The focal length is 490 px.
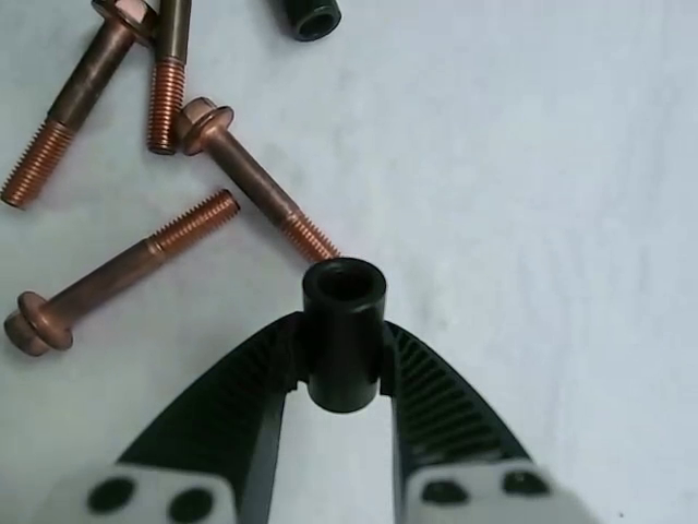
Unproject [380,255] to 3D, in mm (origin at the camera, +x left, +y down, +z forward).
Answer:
(-7, -2, 166)

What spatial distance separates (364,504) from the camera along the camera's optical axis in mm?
158

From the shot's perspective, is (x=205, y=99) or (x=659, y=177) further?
(x=659, y=177)

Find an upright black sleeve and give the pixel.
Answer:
[345, 296]

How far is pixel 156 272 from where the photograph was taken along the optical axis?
15.9 cm

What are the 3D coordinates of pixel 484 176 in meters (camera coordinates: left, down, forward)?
(-0.044, -0.030, 0.171)

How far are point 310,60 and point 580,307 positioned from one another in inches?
4.97

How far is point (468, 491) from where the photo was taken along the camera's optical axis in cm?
7.4

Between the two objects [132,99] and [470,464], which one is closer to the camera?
[470,464]

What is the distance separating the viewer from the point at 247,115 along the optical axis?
166 mm

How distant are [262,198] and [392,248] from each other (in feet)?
0.151

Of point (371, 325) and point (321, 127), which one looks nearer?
point (371, 325)

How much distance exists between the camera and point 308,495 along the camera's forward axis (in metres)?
0.157

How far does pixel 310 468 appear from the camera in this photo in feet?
0.517

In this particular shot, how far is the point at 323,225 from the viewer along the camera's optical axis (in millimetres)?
165

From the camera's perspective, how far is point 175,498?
71 millimetres

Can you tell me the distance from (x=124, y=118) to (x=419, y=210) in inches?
4.03

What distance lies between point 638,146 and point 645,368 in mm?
78
